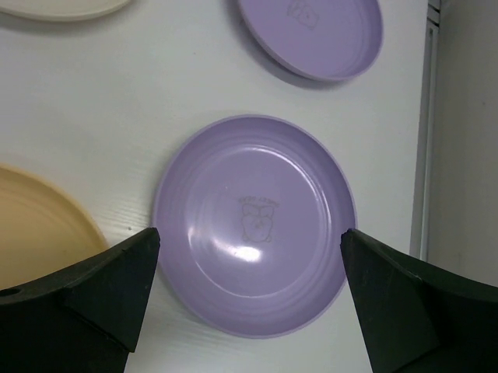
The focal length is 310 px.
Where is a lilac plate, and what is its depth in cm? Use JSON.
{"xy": [254, 206], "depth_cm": 29.4}
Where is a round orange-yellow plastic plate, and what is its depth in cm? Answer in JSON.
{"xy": [49, 235], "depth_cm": 22.3}
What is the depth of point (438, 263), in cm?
41.9
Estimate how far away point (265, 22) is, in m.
0.34
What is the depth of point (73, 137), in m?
0.24
